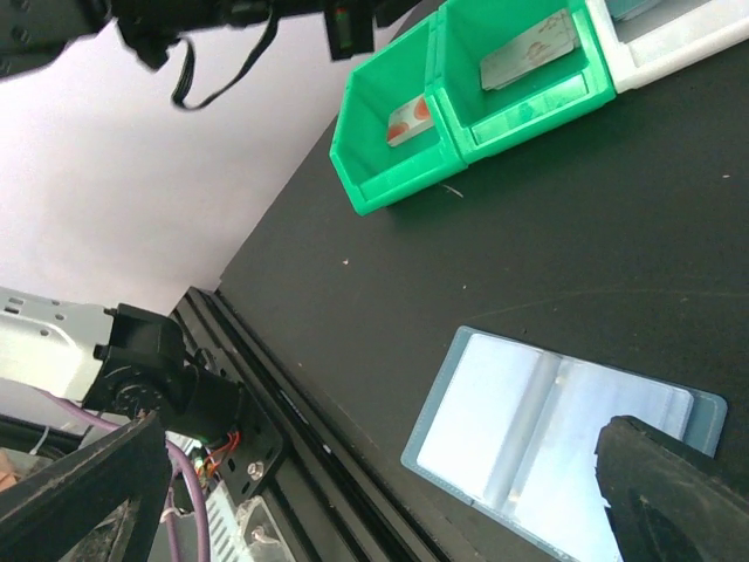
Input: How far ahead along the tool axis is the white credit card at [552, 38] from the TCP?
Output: Approx. 41.0 centimeters.
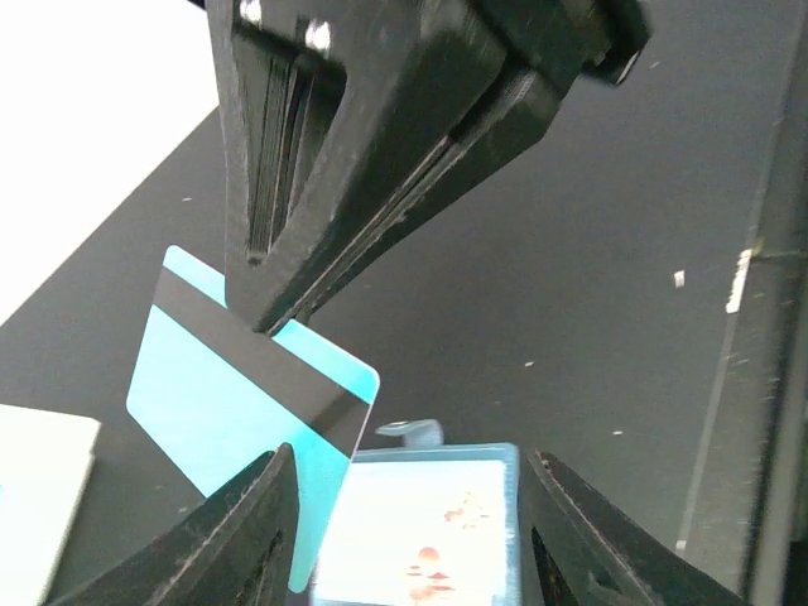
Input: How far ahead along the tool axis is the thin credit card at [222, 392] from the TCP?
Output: Approx. 2.9 centimeters.
